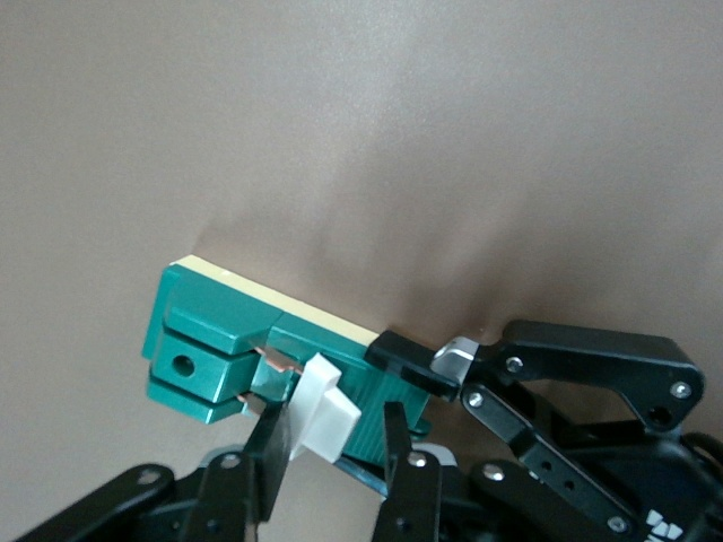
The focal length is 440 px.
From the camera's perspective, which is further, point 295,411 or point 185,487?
point 295,411

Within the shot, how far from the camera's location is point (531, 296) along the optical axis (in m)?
0.179

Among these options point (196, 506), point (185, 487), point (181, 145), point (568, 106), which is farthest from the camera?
point (181, 145)

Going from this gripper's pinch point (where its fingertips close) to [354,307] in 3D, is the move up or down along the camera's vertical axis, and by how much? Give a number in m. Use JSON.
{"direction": "up", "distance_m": 0.045}

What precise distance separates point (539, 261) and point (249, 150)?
12.7 centimetres

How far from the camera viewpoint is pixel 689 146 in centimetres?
15.9

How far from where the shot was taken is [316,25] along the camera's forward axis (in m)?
0.166

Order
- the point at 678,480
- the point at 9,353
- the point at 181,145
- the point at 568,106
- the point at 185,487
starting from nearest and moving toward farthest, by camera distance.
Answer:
the point at 185,487, the point at 678,480, the point at 568,106, the point at 181,145, the point at 9,353

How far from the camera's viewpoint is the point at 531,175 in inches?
6.62

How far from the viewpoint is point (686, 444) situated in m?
0.147

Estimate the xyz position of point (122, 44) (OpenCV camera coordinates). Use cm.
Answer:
(-10.0, -9.4, 17.9)

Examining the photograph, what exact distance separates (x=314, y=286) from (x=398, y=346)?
4.7cm

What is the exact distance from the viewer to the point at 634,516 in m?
0.139

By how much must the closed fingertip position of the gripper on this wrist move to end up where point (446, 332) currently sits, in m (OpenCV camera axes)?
(0.046, -0.034, 0.024)

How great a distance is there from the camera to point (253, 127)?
0.586 ft

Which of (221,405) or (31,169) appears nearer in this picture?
(221,405)

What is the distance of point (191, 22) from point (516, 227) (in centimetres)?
15.3

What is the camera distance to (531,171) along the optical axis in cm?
16.8

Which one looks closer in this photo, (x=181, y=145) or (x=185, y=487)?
(x=185, y=487)

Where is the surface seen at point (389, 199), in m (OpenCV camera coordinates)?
(0.010, -0.030, 0.178)

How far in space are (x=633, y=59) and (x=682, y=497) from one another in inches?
5.84

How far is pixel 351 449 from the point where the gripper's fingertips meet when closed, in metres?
0.018

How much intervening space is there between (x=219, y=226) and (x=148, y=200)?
0.113 feet

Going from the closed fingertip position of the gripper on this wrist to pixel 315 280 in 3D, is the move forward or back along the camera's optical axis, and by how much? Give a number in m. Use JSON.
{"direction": "forward", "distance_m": 0.027}

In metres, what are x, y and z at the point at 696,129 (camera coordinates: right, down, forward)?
(0.121, -0.052, 0.158)

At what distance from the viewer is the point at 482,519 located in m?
0.103

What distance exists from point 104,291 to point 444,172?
166mm
